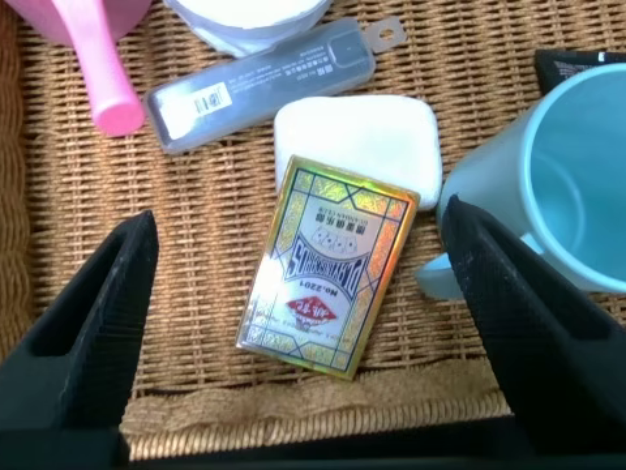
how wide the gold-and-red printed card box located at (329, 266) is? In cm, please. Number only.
6.3

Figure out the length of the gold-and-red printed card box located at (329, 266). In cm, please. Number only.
10.0

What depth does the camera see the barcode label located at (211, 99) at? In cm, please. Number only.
22.8

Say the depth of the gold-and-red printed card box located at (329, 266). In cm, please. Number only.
21.1

